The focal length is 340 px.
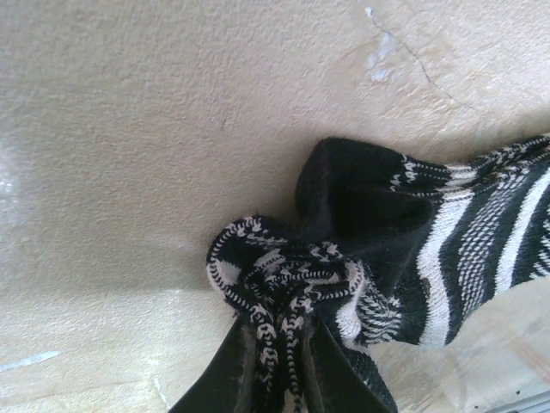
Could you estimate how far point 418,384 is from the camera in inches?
8.21

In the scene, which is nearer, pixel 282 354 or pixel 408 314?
pixel 282 354

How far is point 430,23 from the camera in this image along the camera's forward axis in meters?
0.081

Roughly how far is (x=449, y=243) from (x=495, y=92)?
49 millimetres

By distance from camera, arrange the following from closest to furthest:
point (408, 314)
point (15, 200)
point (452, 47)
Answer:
1. point (15, 200)
2. point (452, 47)
3. point (408, 314)

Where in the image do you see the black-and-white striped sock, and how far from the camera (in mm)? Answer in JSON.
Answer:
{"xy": [447, 249], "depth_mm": 114}

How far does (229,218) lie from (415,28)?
6.5cm

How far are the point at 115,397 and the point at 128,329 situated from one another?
0.032 metres

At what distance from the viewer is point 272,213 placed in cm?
9.3

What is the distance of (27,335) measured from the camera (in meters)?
0.084

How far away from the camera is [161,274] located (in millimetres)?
90

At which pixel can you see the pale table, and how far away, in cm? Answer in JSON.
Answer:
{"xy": [129, 129], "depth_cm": 6.8}

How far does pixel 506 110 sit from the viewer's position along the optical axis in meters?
0.107

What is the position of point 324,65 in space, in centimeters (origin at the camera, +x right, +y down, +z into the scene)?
(1.2, -3.2, 7.6)

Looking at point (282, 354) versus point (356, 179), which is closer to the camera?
point (282, 354)

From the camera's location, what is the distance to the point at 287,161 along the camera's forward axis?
8.6 cm

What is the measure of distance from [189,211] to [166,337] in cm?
4.6

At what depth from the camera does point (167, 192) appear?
7.8 centimetres

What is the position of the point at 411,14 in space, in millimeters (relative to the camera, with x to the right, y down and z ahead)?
(33, -44, 77)
